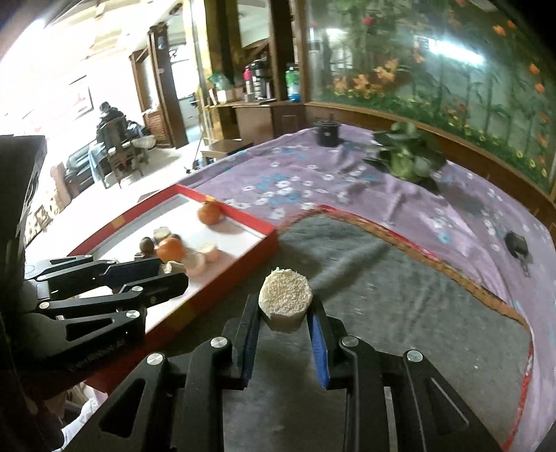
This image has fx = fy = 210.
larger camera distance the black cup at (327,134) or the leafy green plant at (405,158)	black cup
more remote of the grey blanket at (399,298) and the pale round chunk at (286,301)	grey blanket
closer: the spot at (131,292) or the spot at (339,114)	spot at (131,292)
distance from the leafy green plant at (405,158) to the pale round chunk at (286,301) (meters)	0.38
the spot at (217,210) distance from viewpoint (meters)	0.29
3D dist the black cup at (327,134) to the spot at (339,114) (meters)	0.94
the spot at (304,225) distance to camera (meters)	0.28
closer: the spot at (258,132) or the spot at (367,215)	spot at (367,215)
